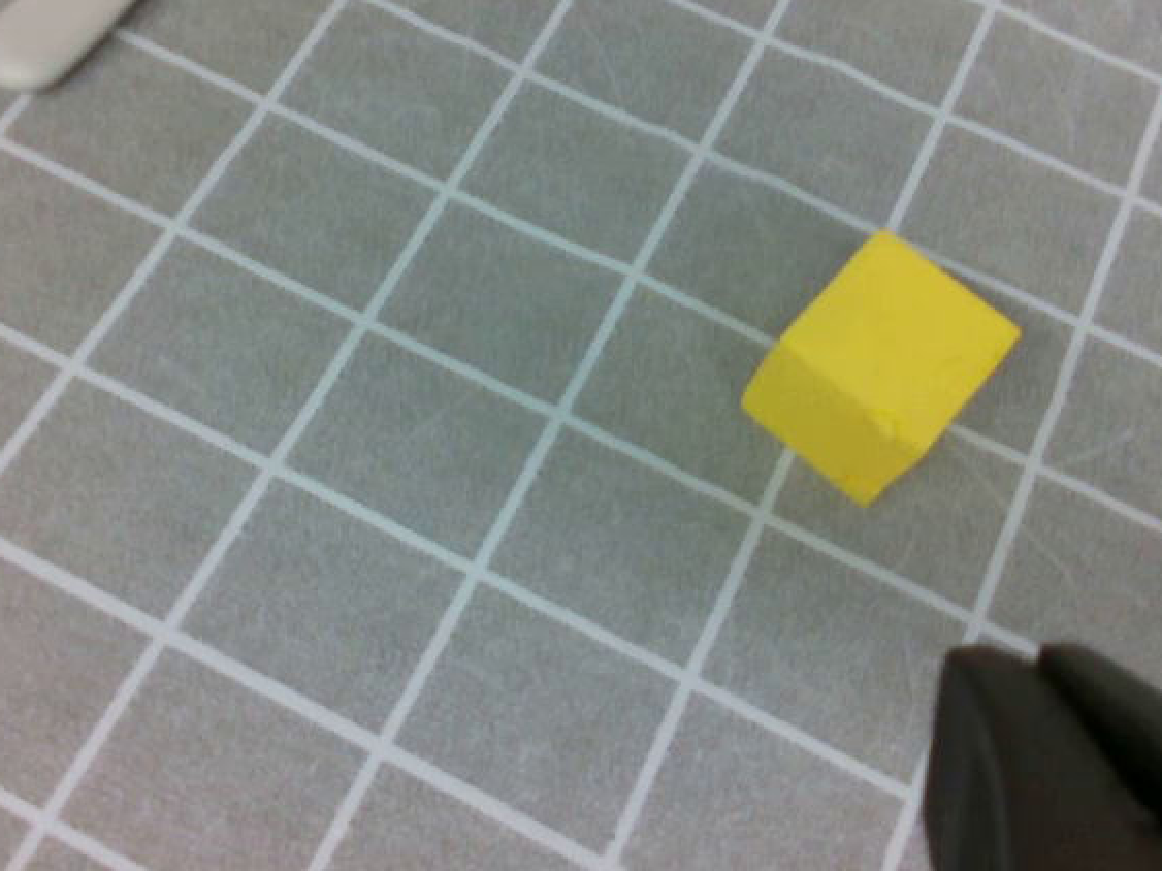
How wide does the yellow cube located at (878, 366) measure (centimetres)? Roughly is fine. 5 centimetres.
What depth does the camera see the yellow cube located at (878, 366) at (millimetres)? 242 millimetres.
